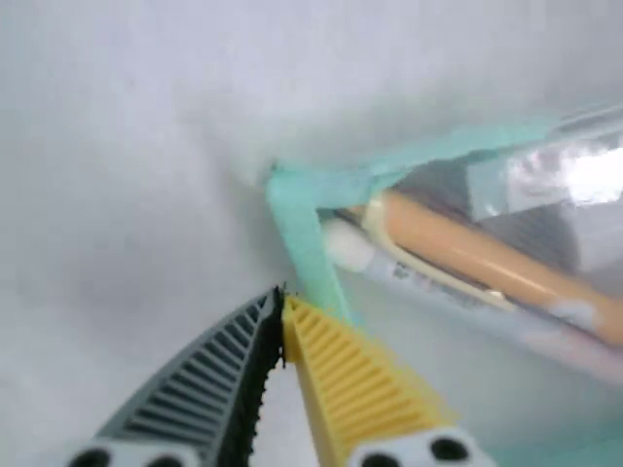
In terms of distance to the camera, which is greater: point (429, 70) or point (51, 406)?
Point (51, 406).

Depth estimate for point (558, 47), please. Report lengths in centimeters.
11.8 centimeters.

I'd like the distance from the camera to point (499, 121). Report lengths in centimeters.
12.6 centimeters.

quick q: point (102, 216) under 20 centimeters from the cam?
Yes.

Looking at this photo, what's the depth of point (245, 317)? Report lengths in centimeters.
11.6 centimeters.

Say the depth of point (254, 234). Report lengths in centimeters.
13.6 centimeters.

